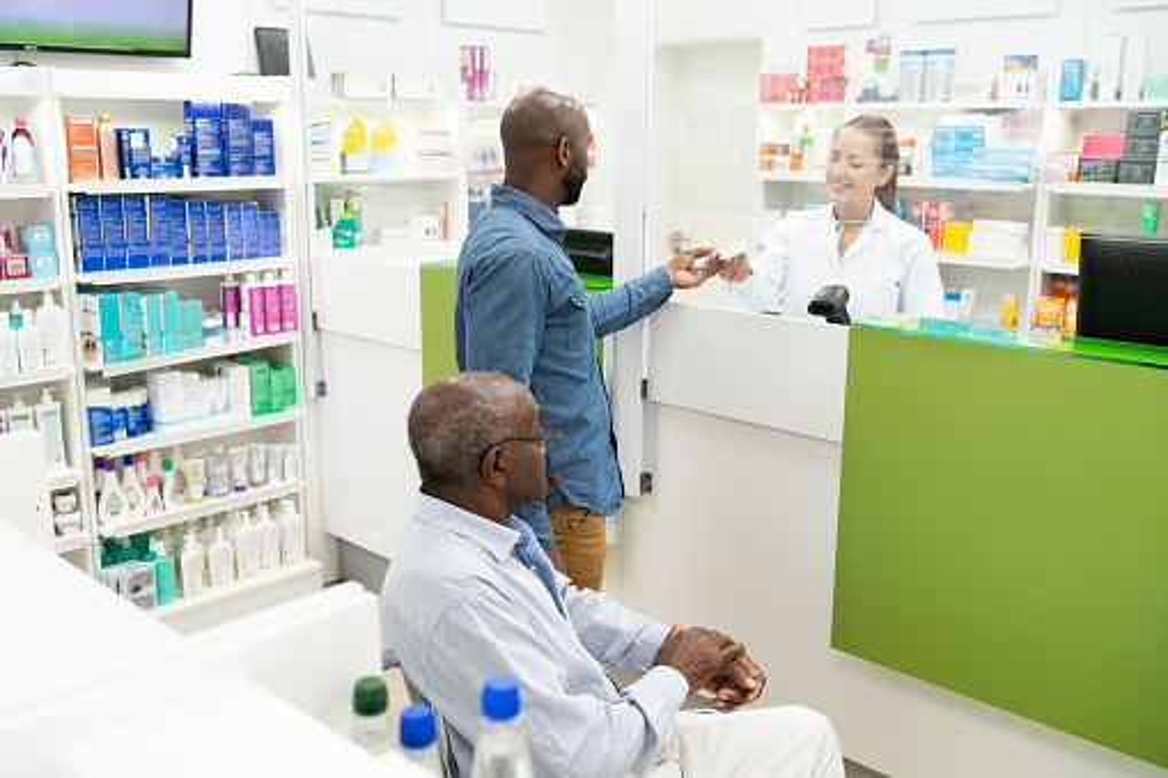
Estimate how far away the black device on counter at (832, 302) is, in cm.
303.9
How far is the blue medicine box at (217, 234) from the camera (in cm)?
426.0
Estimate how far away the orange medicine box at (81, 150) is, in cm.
382.8
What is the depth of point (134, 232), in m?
4.020
